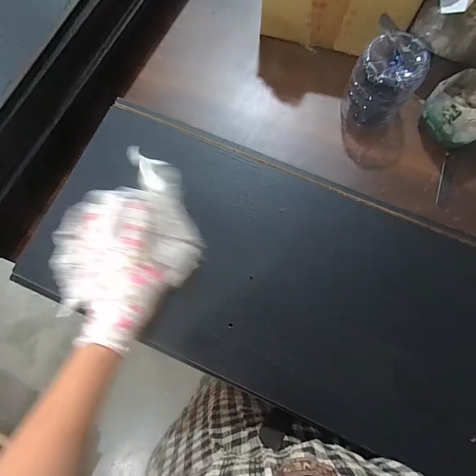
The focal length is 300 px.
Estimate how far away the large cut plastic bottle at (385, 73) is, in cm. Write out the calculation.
Opposite edges: (415, 36), (354, 122)
Physical size ≈ 17.2 cm
Size in the image = √((415 - 354)² + (122 - 36)²) = 105 px
Depth = focal length × physical size / size in the image = 300 × 17.2 / 105 = 49.1 cm
